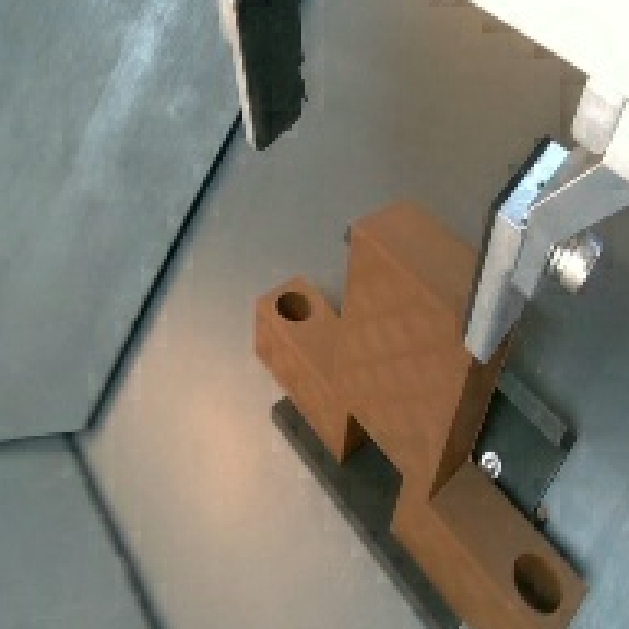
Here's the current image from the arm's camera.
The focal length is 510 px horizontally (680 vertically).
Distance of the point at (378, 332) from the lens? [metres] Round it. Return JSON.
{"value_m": 0.20}
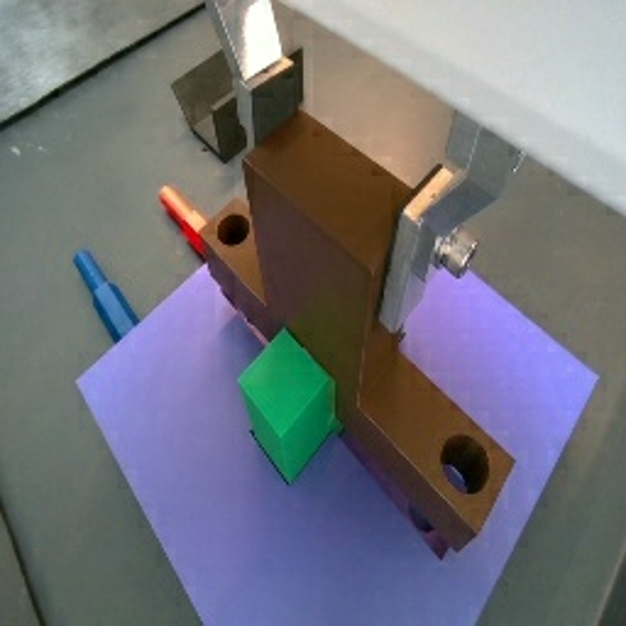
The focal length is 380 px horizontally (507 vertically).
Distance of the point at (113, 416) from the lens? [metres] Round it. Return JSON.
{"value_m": 0.23}
